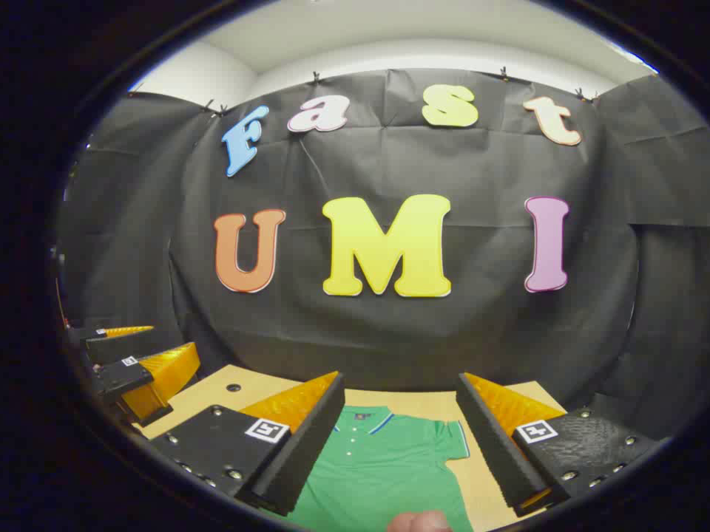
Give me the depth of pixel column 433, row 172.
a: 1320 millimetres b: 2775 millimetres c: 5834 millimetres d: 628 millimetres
d: 628 millimetres
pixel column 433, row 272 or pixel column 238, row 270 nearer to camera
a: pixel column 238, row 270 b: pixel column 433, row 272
b: pixel column 433, row 272
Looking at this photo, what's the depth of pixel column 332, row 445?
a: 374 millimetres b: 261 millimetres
a: 374 millimetres
